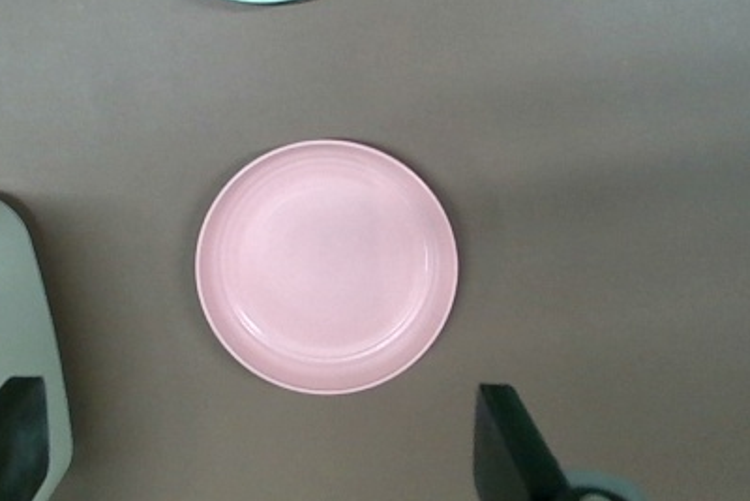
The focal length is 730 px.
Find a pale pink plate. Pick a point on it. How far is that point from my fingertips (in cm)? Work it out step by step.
Where the fingertips would meet: pixel (262, 423), depth ≈ 16.4 cm
Pale pink plate: pixel (327, 265), depth ≈ 56.8 cm
Forward = object depth - fingertip depth = 56.8 - 16.4 = 40.4 cm
Right of the fingertips ≈ 2.5 cm
Down from the fingertips ≈ 2.9 cm
Straight-line distance = √(forward² + right² + down²) = √(40.4² + 2.5² + 2.9²) = 40.6 cm
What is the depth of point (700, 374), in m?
0.574
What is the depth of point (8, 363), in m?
0.486
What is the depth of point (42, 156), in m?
0.566
